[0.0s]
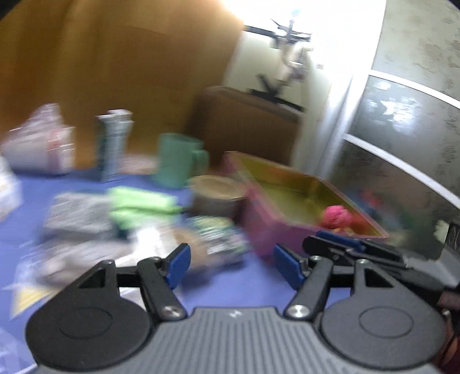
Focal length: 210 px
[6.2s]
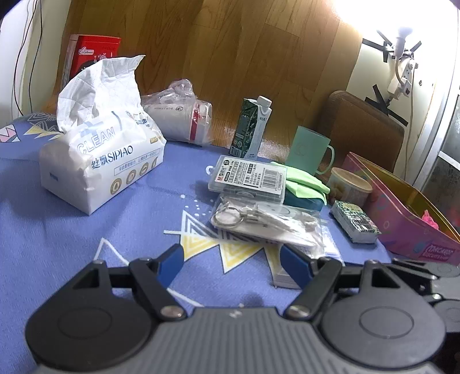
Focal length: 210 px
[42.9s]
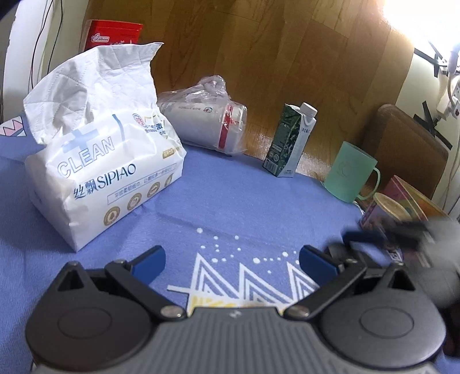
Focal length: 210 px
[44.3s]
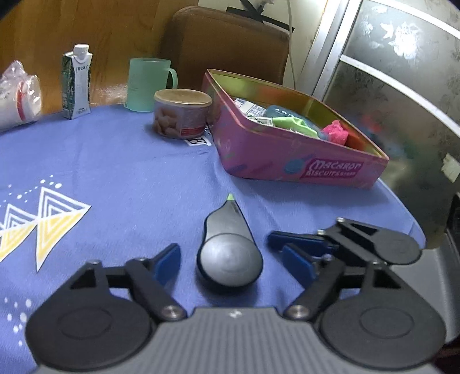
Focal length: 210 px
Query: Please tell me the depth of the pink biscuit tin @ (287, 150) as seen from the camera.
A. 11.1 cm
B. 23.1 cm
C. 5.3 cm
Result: B
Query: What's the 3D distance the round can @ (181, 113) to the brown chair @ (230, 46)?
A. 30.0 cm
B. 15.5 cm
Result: A
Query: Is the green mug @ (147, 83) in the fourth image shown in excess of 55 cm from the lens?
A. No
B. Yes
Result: A
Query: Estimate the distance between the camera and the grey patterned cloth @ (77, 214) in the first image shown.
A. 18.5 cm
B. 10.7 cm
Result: A
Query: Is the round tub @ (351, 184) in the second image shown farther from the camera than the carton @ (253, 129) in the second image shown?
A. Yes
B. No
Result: B
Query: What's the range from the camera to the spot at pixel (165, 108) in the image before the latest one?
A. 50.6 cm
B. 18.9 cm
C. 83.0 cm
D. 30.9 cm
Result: D
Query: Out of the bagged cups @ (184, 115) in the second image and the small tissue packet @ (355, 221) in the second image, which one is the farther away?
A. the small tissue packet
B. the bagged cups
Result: B
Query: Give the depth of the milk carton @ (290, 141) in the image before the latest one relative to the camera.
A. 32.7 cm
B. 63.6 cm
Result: A
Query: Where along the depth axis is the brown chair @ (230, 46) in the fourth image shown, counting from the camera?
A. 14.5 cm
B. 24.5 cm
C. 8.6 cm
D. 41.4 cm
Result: D
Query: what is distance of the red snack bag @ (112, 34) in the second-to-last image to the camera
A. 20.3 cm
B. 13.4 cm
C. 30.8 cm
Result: A
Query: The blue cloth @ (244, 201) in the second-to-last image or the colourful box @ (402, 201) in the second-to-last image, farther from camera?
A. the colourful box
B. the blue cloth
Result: A
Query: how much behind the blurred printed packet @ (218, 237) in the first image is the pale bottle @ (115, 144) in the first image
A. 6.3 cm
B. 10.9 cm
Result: A
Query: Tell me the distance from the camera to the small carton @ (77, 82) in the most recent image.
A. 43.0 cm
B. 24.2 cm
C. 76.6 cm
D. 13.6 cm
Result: B
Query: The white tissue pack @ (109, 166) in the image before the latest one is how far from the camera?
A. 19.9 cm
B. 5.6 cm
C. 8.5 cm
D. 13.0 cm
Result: D
